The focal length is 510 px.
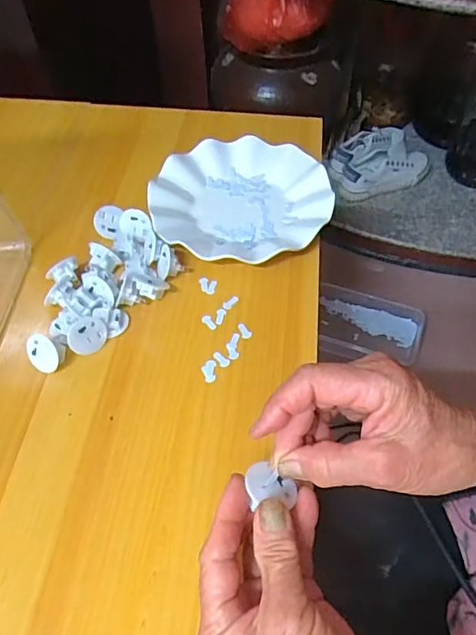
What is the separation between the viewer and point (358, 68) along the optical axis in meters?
1.260

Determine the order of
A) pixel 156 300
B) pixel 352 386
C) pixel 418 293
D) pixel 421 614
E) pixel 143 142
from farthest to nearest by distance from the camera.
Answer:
pixel 418 293 > pixel 143 142 > pixel 156 300 > pixel 421 614 > pixel 352 386

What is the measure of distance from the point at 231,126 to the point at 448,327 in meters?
0.650

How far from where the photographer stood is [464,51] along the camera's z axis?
1.138 meters

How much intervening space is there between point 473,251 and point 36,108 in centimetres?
91.5

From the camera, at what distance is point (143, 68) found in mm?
1193

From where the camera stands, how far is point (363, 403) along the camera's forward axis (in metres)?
0.270

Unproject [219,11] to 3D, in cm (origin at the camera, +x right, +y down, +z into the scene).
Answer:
(-4.0, -66.4, 114.4)

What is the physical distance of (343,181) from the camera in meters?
1.250

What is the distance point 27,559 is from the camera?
34.2 cm

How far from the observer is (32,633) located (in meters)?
0.314

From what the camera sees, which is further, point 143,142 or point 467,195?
point 467,195

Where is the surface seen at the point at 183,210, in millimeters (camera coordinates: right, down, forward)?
(-56, -111, 543)

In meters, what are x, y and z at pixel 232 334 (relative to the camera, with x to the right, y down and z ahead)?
(-0.005, 0.016, 0.453)

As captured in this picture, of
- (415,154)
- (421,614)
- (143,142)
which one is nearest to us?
(421,614)

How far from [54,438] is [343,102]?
128.8 centimetres

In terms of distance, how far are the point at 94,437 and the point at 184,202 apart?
269 mm

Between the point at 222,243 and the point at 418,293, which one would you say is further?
the point at 418,293

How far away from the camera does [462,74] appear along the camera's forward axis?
1.215m

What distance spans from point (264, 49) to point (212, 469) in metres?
1.018

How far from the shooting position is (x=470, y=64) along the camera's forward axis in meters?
1.178

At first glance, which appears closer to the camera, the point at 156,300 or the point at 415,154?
the point at 156,300

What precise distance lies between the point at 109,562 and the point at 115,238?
298 millimetres
